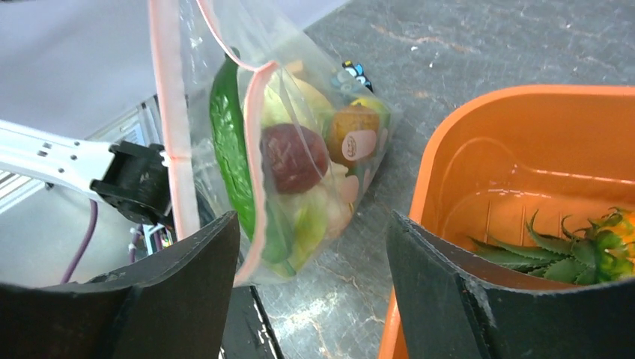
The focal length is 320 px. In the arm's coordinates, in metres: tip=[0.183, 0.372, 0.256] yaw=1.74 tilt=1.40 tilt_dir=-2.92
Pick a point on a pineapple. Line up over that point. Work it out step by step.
Pineapple: pixel (585, 259)
Spot straight below the gripper: (377, 300)
Gap right in the picture ~ 0.169 m
Gap up in the picture ~ 0.010 m
Picture right, in the arm's axes = (cos(yaw), sin(yaw)) = (cos(1.74), sin(1.74)) = (-0.168, 0.986)
Picture up, in the arm's axes = (-sin(yaw), cos(yaw)) = (-0.986, -0.168)
Move = gap right * picture right + gap up * picture up = 0.169 * (-0.168, 0.986) + 0.010 * (-0.986, -0.168) = (-0.038, 0.165) m
Target = tip + move = (0.183, 0.372) + (-0.038, 0.165) = (0.145, 0.537) m
Length of the move = sqrt((-0.038)**2 + 0.165**2) = 0.169 m
Lined up before the move (within 0.02 m)? 0.169 >= 0.02, so no
